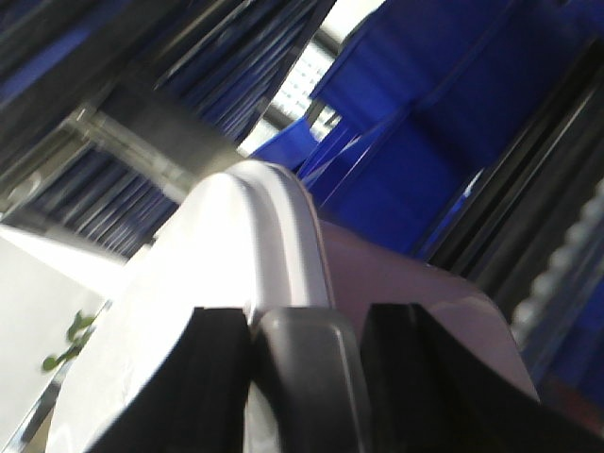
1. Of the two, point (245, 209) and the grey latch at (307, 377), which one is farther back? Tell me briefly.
The farther one is point (245, 209).
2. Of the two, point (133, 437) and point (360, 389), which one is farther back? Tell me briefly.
The farther one is point (360, 389).
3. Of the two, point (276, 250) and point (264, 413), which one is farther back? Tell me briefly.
The farther one is point (276, 250).
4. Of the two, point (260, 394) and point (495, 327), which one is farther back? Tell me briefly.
The farther one is point (495, 327).
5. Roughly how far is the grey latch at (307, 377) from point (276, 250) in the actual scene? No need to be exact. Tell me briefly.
Best guess: 6 cm.
